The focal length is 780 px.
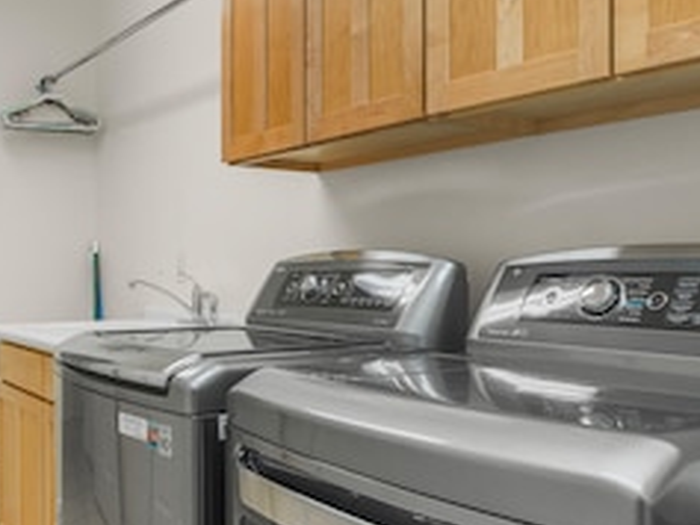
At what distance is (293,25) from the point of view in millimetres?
1875

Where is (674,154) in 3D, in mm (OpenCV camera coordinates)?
(590, -199, 1532)

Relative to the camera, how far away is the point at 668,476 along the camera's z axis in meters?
0.72

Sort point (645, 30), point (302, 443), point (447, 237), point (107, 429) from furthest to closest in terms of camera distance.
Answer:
point (447, 237) → point (107, 429) → point (645, 30) → point (302, 443)

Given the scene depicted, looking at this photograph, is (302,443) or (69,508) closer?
(302,443)

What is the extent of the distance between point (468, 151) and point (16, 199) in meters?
2.48

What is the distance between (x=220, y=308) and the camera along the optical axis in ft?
9.30

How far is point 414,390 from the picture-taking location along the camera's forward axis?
107 cm

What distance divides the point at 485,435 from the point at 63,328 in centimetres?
212

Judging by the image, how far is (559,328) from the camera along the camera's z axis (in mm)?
1423

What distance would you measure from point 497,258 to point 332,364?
0.59 meters

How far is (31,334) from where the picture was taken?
2.40 meters

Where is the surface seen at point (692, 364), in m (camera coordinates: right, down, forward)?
(0.50, 0.15, 1.23)

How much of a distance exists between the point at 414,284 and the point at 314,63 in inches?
22.2

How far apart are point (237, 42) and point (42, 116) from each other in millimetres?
1906

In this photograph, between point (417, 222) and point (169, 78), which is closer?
point (417, 222)

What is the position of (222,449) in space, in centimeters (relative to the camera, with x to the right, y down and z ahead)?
(-22, 31, 127)

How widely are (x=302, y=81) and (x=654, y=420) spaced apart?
1.21 metres

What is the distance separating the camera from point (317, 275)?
2061 mm

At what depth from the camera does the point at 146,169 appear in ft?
11.0

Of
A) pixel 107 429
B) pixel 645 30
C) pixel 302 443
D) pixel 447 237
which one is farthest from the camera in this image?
pixel 447 237

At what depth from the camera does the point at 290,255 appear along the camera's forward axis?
2.48 meters
